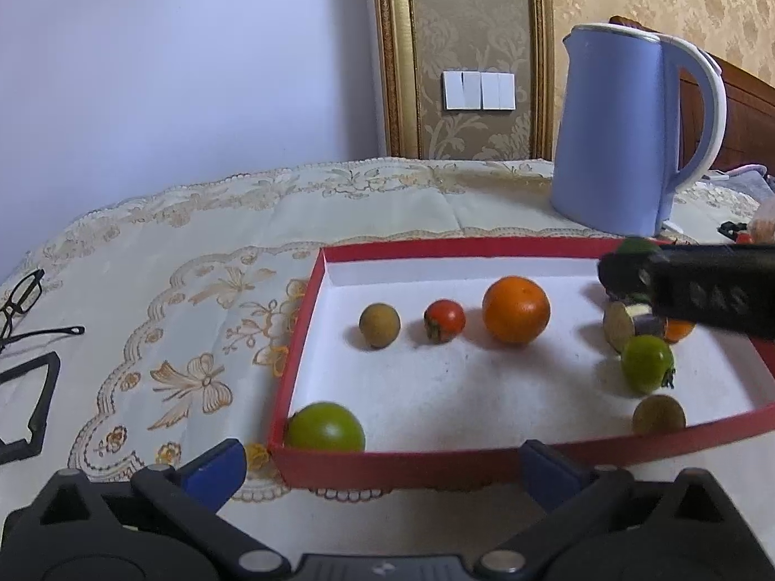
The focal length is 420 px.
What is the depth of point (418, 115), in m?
0.787
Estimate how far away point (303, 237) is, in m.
0.409
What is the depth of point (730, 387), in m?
0.206
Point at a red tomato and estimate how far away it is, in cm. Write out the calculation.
Location: (444, 320)
Edges: (424, 326), (465, 314)
Span in pixels = sqrt((465 - 424)^2 + (326 - 314)^2) = 43 px
Physical span ≈ 2.7 cm
Depth = focal length * physical span / span in pixels = 420 * 2.7 / 43 = 26.4 cm
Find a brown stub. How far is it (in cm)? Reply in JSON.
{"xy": [620, 325], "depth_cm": 23.4}
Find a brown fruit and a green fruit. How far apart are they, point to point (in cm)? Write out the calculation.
Brown fruit: pixel (379, 325), depth ≈ 25.2 cm
Green fruit: pixel (325, 429), depth ≈ 17.8 cm
Gap across the image ≈ 5.4 cm
Depth gap = 25.2 - 17.8 = 7.4 cm
Distance = sqrt(gap across the image^2 + depth gap^2) = sqrt(5.4^2 + 7.4^2) = 9.2 cm
